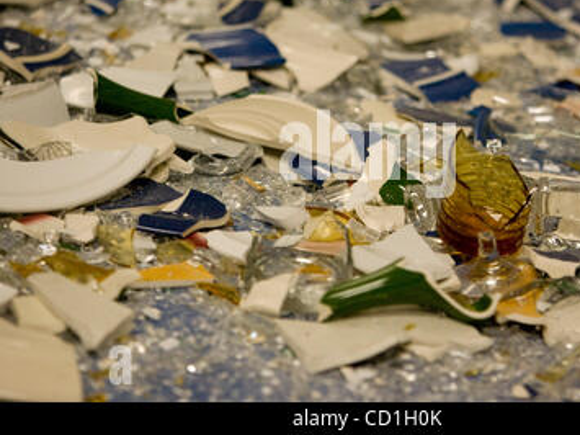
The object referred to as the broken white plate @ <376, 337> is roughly 0.103m long.
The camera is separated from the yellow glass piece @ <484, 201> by 0.752m.
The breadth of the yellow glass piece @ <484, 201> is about 0.051m.
